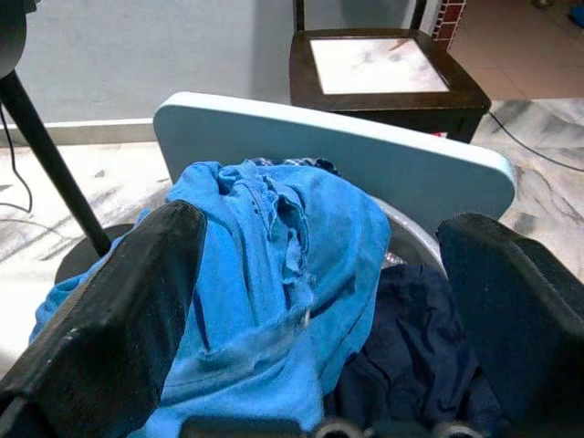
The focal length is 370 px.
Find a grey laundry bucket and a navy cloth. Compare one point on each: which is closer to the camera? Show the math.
Grey laundry bucket: at (412, 244), depth ~ 34.5 cm
Navy cloth: at (412, 371), depth ~ 25.7 cm
Compare the depths: 25.7 < 34.5
Closer to the camera: navy cloth
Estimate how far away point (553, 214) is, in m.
1.155
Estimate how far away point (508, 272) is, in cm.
7.2
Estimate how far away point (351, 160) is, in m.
0.369
